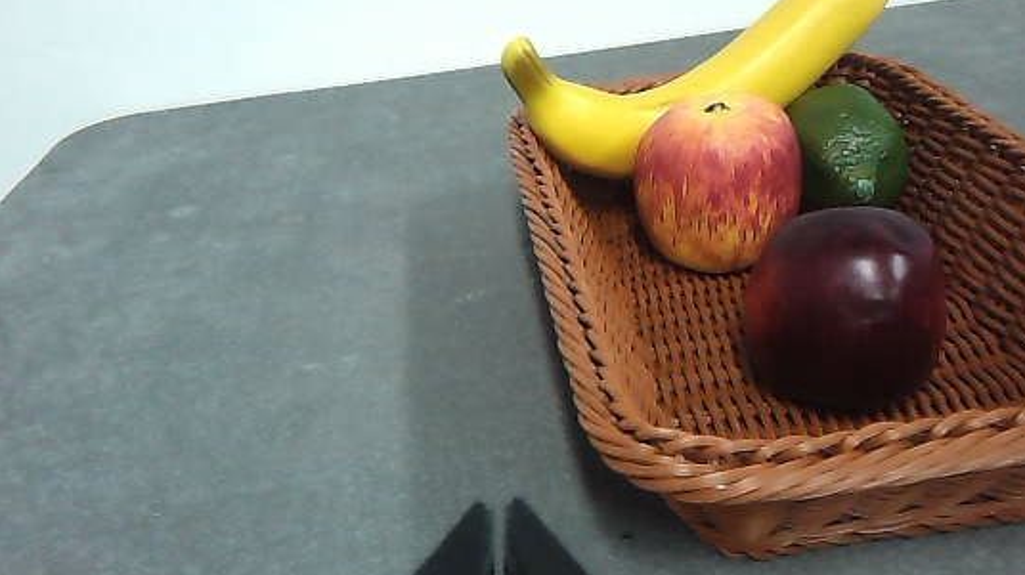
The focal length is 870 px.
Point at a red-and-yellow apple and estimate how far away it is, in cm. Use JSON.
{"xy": [716, 180], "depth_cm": 34.1}
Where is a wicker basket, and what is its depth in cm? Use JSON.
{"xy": [773, 463], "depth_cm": 20.8}
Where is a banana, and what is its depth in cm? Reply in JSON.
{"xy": [716, 62], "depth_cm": 41.3}
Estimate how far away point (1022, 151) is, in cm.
32.8
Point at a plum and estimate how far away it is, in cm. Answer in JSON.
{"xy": [846, 304], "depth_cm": 26.7}
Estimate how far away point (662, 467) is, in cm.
21.1
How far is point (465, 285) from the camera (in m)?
0.412
